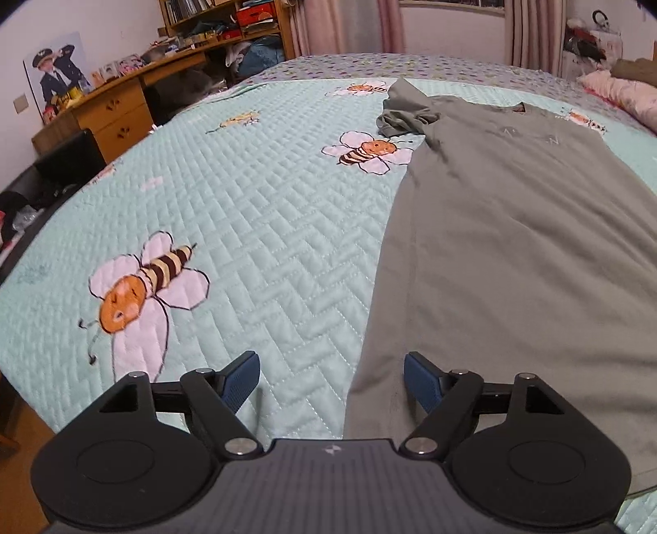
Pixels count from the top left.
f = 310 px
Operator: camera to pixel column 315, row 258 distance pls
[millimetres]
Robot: Roughly 241 mm.
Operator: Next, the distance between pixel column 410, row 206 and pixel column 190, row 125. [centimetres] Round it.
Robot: Roughly 61 cm.
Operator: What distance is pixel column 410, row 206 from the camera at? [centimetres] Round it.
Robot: Roughly 27 cm.
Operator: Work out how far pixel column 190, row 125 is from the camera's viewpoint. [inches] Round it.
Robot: Roughly 24 in.
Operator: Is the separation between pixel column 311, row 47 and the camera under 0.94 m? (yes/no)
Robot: No.
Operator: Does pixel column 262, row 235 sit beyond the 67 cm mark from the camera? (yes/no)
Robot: No.
